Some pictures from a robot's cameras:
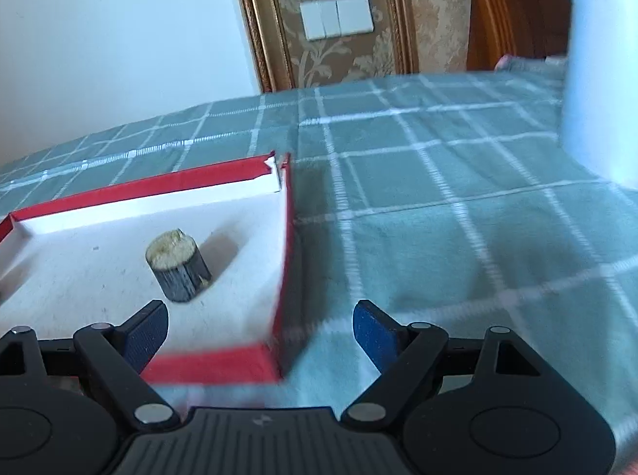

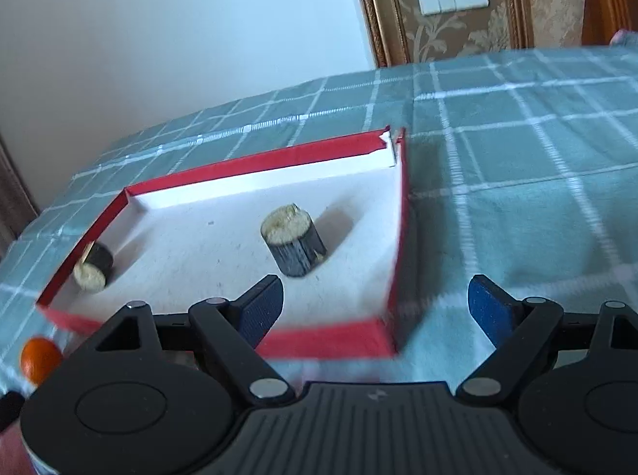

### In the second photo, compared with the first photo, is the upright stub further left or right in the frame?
Right.

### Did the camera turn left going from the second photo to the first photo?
No.

